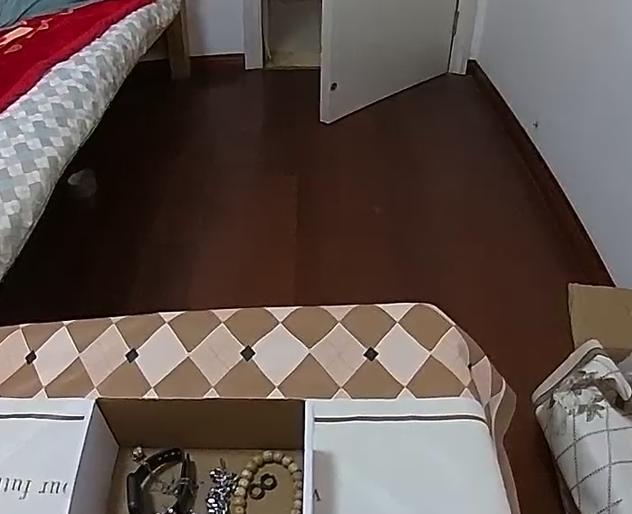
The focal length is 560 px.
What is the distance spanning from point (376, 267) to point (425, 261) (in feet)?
0.417

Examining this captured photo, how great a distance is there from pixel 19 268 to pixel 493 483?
1.340 m

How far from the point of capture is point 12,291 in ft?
4.250

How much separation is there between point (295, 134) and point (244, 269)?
0.700 meters

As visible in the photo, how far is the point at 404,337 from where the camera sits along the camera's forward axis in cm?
56.4

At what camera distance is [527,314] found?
4.083 feet

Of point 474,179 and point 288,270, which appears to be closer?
point 288,270

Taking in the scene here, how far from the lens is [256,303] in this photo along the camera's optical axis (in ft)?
4.104

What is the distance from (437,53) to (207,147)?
1.066 metres

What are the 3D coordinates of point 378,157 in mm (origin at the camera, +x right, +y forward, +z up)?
(194, 1752, 320)

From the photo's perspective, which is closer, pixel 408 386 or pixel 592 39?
pixel 408 386

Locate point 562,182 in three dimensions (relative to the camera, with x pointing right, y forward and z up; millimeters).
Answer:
(701, 1504, 241)

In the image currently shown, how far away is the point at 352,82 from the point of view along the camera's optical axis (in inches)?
74.67

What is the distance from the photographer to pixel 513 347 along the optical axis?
1.164 meters

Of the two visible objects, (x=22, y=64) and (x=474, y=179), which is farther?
(x=474, y=179)

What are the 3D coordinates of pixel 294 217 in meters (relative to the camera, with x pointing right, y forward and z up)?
(-0.057, 1.501, 0.108)

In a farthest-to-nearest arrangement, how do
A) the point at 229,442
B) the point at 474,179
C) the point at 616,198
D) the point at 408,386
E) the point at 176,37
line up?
the point at 176,37
the point at 474,179
the point at 616,198
the point at 408,386
the point at 229,442

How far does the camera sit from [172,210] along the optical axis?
1529 millimetres

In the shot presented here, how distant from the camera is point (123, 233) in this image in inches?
57.40

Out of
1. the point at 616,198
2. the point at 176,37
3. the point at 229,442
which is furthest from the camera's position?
the point at 176,37

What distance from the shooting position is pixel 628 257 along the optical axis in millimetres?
1134

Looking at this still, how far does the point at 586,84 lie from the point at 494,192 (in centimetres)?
44.8

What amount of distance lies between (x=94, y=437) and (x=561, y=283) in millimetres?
1226
